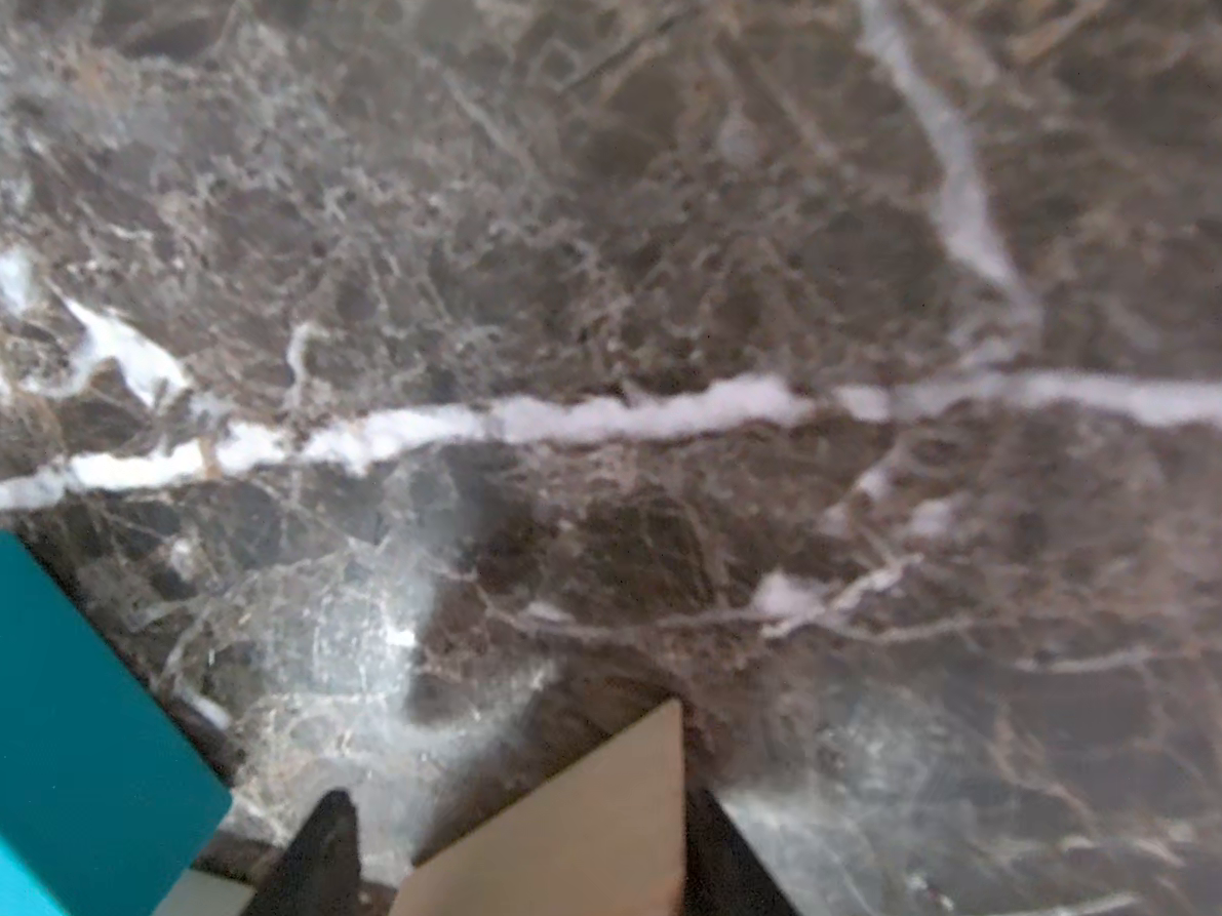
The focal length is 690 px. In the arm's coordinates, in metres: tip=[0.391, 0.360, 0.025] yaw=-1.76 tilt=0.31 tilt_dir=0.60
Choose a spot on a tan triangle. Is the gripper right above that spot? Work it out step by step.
Tan triangle: pixel (556, 875)
Going straight down, the gripper lands at: (514, 833)
Error right in the picture: about 0.007 m
Error up in the picture: about 0.000 m
Picture right, in the arm's axes = (cos(yaw), sin(yaw)) = (cos(-1.76), sin(-1.76)) = (-0.188, -0.982)
Picture up, in the arm's axes = (-sin(yaw), cos(yaw)) = (0.982, -0.188)
Move = error right * picture right + error up * picture up = 0.007 * (-0.188, -0.982) + 0.000 * (0.982, -0.188) = (-0.001, -0.007) m
New position = tip + move = (0.391, 0.360) + (-0.001, -0.007) = (0.390, 0.353) m
Length of the move = sqrt((-0.001)^2 + (-0.007)^2) = 0.007 m
Lined up (within 0.02 m)? 0.007 < 0.02, so yes
